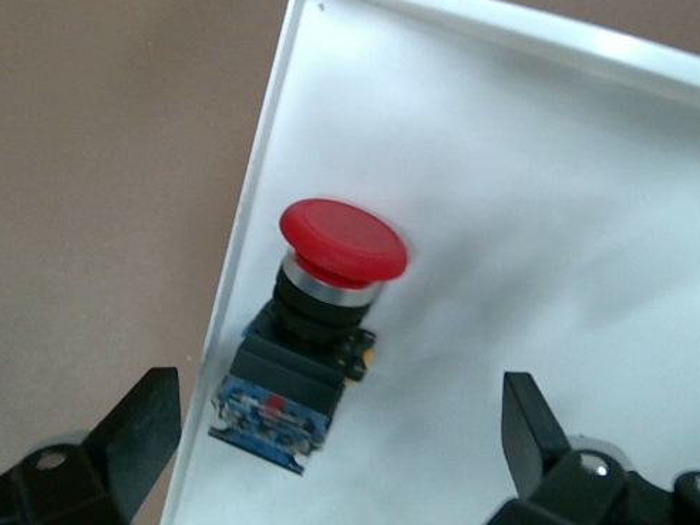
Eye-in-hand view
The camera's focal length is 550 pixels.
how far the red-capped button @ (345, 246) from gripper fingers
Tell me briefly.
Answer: The red-capped button @ (345, 246) sits 0.044 m from the gripper's fingertips.
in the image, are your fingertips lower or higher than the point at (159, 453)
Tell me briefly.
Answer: The fingertips are higher in the image.
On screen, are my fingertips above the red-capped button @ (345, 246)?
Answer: No.
